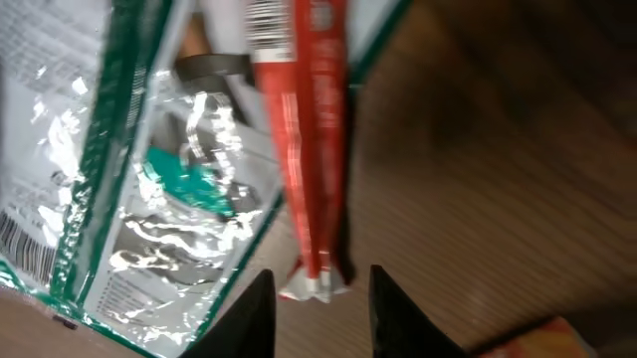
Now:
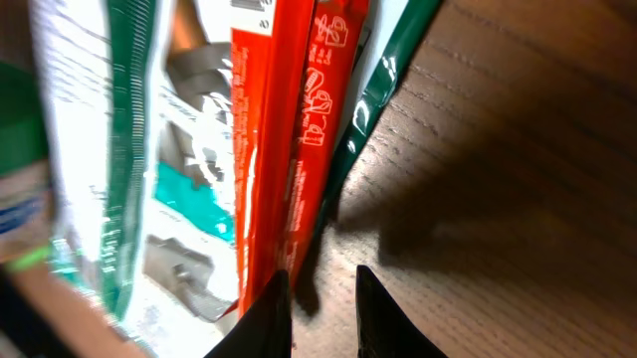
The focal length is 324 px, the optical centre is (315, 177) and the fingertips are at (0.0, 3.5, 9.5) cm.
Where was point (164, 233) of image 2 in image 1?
[144, 211]
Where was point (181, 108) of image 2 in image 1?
[184, 102]
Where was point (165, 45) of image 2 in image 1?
[174, 50]
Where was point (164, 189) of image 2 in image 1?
[154, 171]
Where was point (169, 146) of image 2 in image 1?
[165, 134]
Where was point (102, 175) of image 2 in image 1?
[73, 158]
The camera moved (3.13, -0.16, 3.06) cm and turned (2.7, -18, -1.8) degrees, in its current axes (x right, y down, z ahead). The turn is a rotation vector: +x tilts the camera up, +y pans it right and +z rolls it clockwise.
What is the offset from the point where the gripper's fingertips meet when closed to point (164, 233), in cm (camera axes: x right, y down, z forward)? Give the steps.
Match in image 1: (144, 211)
Lens distortion: small
Corrected for the turn = (144, 211) rotated by (-2.7, 18, 1.8) degrees = (257, 219)
Parallax in x = 257 - 164 = 93 px
Pixels from centre = 257 - 315 = -58 px
Depth = (focal length · move right - pixels from centre · move ahead) / parallax = (324 · 3.13 - (-58) · 3.06) / 93 = (1014.12 - (-177.48)) / 93 = 1191.6 / 93 = 12.8 cm
Right of the camera = (x - centre x) · depth / focal length = (164 - 315) · 12.8 / 324 = -6.0 cm
Down from the camera = (y - centre y) · depth / focal length = (233 - 177) · 12.8 / 324 = 2.2 cm
From the fingertips = (right, down, depth) - fingertips = (-6.0, 2.2, 12.8) - (0.0, 3.5, 9.5) = (-6.0, -1.3, 3.3) cm
Is that point where the fingertips would close? no
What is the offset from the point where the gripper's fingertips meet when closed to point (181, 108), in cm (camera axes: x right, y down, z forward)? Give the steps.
Match in image 1: (184, 102)
Lens distortion: small
Corrected for the turn = (184, 102) rotated by (-2.7, 18, 1.8) degrees = (295, 120)
Parallax in x = 295 - 181 = 114 px
Pixels from centre = 295 - 315 = -20 px
Depth = (focal length · move right - pixels from centre · move ahead) / parallax = (324 · 3.13 - (-20) · 3.06) / 114 = (1014.12 - (-61.2)) / 114 = 1075.32 / 114 = 9.4 cm
Right of the camera = (x - centre x) · depth / focal length = (181 - 315) · 9.4 / 324 = -3.9 cm
Down from the camera = (y - centre y) · depth / focal length = (108 - 177) · 9.4 / 324 = -2.0 cm
From the fingertips = (right, down, depth) - fingertips = (-3.9, -2.0, 9.4) - (0.0, 3.5, 9.5) = (-3.9, -5.5, -0.1) cm
Is that point where the fingertips would close? no
